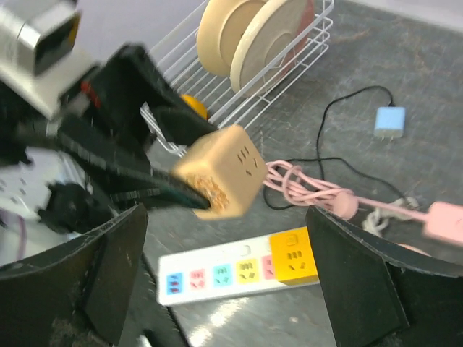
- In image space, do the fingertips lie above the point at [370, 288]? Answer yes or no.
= Yes
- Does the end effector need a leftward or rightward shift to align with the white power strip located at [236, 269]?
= right
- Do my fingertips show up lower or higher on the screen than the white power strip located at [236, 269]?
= Higher
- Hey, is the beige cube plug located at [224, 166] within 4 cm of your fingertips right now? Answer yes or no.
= No
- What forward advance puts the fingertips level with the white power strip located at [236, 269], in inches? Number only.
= 3.5
